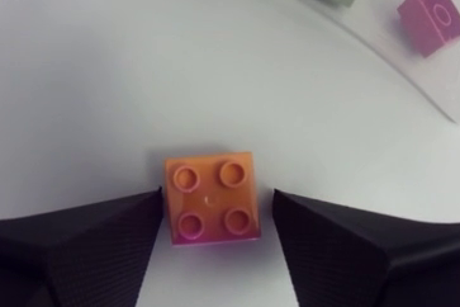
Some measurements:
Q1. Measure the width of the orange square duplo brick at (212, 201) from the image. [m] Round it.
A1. Somewhere near 0.03 meters.

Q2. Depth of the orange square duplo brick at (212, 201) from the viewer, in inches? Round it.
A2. Around 4 inches.

